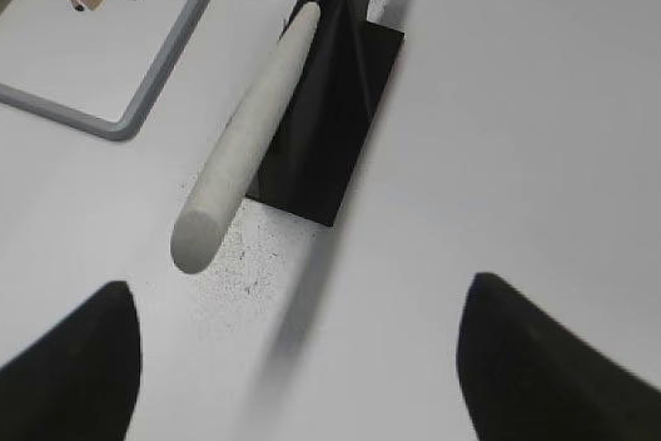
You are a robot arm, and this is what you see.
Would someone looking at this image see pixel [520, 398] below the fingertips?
Yes.
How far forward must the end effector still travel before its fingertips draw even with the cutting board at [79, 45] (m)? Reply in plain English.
Along the tool axis, the cutting board at [79, 45] sits beyond the tool tip by 0.33 m.
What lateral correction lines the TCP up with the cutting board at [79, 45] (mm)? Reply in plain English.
For the fingers to line up with the cutting board at [79, 45], the hand should shift 146 mm to the left.
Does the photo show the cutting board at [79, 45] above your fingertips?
Yes.
